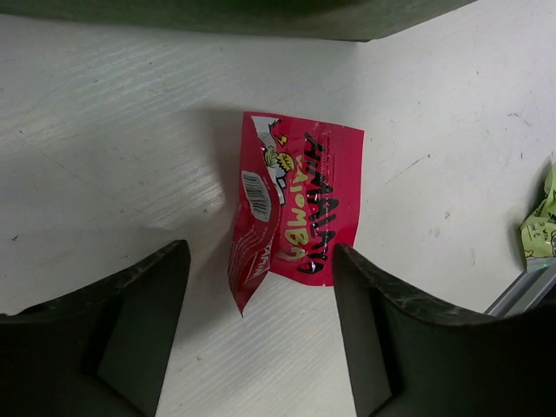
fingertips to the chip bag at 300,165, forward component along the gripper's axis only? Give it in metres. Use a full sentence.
The fingertips would draw even with the chip bag at 300,165 after a forward move of 0.046 m.
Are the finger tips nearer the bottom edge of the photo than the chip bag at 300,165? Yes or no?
Yes.
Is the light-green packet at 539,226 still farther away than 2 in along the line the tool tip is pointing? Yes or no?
yes
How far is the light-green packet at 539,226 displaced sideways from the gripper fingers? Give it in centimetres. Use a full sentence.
The left/right displacement of the light-green packet at 539,226 relative to the tool tip is 22.1 cm to the right.
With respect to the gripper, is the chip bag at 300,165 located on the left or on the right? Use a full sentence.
Measured against the claw, the chip bag at 300,165 lies right.
